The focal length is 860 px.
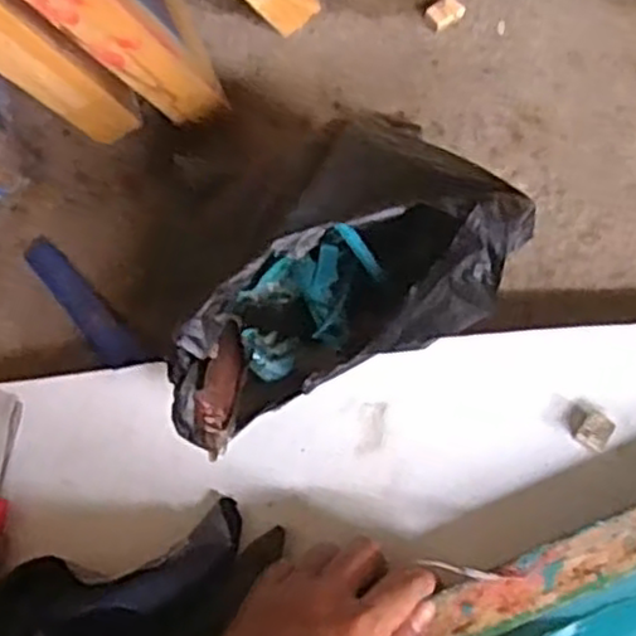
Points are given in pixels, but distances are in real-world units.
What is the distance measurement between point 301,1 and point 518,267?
0.264 meters

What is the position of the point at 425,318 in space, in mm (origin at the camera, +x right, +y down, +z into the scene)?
(58, 0, 466)

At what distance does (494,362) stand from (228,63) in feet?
1.083

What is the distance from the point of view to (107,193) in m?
0.662

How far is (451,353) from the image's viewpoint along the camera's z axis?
0.566 metres

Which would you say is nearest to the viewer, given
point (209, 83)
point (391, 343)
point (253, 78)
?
point (391, 343)

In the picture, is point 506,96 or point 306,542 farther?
point 506,96

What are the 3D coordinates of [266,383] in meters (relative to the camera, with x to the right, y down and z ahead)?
(-0.031, 0.040, 0.526)

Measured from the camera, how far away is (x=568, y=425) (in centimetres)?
55.0

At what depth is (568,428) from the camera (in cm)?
54.8

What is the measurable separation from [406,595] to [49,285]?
13.55 inches

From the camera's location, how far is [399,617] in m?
0.477

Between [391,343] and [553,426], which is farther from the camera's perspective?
[553,426]

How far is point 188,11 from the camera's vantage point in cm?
70.4

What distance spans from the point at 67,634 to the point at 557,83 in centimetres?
52.2

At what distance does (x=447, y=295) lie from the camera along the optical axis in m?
0.456

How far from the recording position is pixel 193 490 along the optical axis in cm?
56.1

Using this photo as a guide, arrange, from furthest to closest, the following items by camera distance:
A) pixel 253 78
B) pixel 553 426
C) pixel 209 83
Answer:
pixel 253 78 → pixel 209 83 → pixel 553 426

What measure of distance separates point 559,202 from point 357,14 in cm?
23.2

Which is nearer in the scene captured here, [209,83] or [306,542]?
[306,542]

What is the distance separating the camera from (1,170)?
0.628 meters

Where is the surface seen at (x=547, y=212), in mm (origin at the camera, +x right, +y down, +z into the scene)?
(170, -79, 631)
